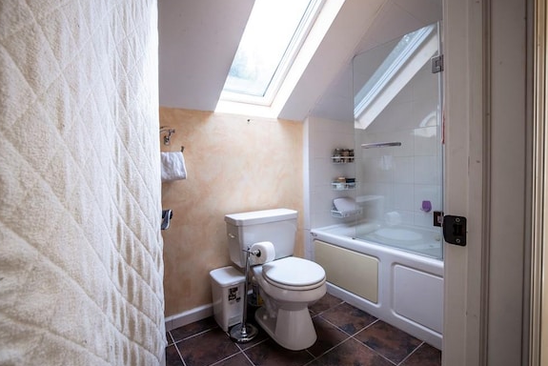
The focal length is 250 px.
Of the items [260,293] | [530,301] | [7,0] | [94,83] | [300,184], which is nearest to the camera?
[7,0]

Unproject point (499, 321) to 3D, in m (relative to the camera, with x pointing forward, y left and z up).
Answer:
(0.56, -0.52, -0.32)

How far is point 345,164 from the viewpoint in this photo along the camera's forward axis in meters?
2.63

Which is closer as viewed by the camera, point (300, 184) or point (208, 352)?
point (208, 352)

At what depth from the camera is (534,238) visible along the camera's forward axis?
520mm

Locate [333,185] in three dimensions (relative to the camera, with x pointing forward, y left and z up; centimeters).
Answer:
(255, -62, -2)

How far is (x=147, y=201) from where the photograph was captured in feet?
2.31

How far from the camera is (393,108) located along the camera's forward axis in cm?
211

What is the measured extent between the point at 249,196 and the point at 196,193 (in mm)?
435

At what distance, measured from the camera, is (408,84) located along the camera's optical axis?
200 cm

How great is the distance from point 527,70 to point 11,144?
89 centimetres

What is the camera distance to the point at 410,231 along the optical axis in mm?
2029

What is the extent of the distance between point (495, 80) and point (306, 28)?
151cm

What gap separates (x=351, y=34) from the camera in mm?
1734

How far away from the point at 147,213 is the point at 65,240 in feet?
1.14

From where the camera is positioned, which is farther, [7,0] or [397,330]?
[397,330]

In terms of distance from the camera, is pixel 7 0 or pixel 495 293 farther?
pixel 495 293

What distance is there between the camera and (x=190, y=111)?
1.77 meters

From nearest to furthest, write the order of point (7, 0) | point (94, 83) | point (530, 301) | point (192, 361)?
point (7, 0), point (94, 83), point (530, 301), point (192, 361)

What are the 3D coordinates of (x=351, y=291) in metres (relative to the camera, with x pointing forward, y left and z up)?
(2.02, -0.63, -0.88)

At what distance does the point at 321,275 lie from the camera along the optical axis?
1.56 meters

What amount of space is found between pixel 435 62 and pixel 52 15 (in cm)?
208

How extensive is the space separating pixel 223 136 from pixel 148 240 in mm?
1327
